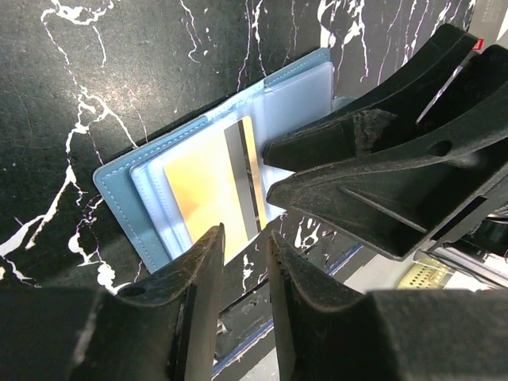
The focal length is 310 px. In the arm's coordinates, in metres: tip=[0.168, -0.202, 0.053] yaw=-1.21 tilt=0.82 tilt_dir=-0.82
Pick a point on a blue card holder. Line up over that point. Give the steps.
Blue card holder: pixel (119, 186)
Where the gripper would land: (206, 206)
Gap right in the image ≈ -0.039 m
Gap up in the image ≈ 0.027 m
Image right, in the arm's axes = (cos(yaw), sin(yaw)) = (cos(-1.21), sin(-1.21)) = (0.353, -0.936)
Image up, in the arm's axes = (-sin(yaw), cos(yaw)) = (0.936, 0.353)
Move = gap right × image right + gap up × image up = -0.039 × (0.353, -0.936) + 0.027 × (0.936, 0.353) = (0.012, 0.046) m
Target = tip + move = (0.168, -0.202) + (0.012, 0.046) = (0.180, -0.156) m
Distance to move = √(0.012² + 0.046²) = 0.048 m
Already lined up (within 0.02 m)? 0.048 ≥ 0.02, so no
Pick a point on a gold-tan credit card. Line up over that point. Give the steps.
Gold-tan credit card: pixel (202, 190)
Where the gripper would land: (206, 206)
Gap right in the image ≈ -0.001 m
Gap up in the image ≈ 0.011 m
Image right, in the arm's axes = (cos(yaw), sin(yaw)) = (cos(-1.21), sin(-1.21)) = (0.353, -0.936)
Image up, in the arm's axes = (-sin(yaw), cos(yaw)) = (0.936, 0.353)
Move = gap right × image right + gap up × image up = -0.001 × (0.353, -0.936) + 0.011 × (0.936, 0.353) = (0.010, 0.005) m
Target = tip + move = (0.168, -0.202) + (0.010, 0.005) = (0.178, -0.197) m
Distance to move = √(0.010² + 0.005²) = 0.011 m
Already lined up (within 0.02 m)? 0.011 < 0.02, so yes
